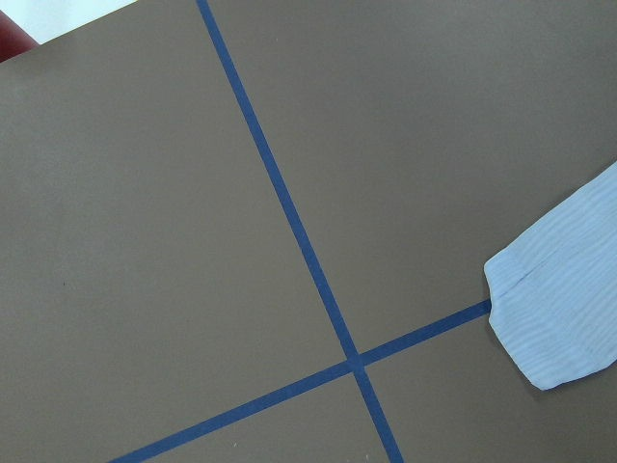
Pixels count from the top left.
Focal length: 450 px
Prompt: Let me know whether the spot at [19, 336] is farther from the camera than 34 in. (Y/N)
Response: N

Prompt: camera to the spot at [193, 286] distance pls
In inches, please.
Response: Its depth is about 15 in.

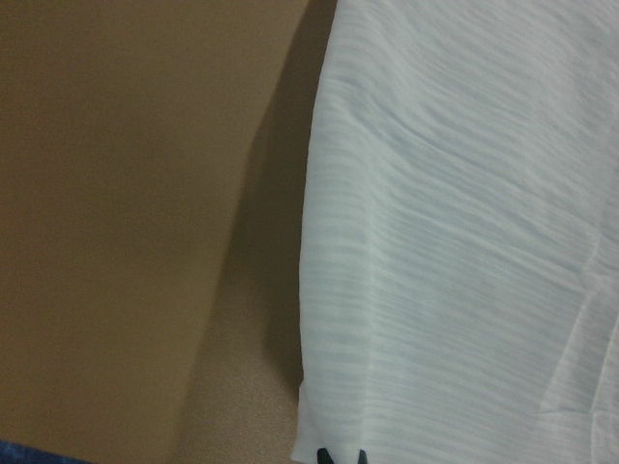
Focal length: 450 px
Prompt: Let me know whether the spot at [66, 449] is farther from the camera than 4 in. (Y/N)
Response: Y

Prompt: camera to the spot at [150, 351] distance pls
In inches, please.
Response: Its depth is about 7 in.

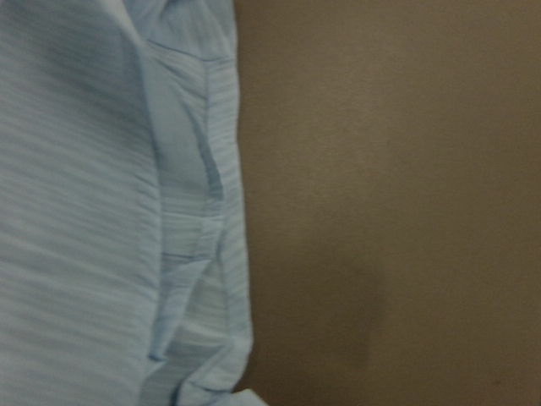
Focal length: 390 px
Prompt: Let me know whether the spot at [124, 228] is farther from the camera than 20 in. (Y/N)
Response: N

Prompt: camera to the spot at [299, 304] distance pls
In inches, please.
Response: Its depth is about 7 in.

